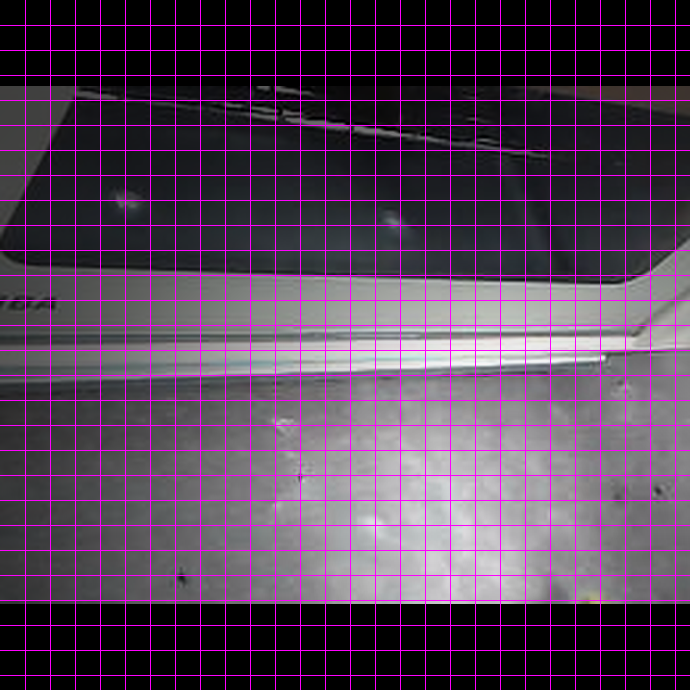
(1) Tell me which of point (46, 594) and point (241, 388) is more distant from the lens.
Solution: point (241, 388)
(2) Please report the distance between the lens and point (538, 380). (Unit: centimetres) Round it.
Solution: 48
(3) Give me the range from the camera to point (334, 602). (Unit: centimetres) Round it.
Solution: 37
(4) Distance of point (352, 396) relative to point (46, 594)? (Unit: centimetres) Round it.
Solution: 13
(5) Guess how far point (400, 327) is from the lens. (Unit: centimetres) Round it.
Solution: 39
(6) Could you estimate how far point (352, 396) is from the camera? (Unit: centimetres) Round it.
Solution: 42
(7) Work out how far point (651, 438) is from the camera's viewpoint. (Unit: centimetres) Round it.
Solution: 49
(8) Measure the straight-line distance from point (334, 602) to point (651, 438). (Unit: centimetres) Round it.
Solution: 19
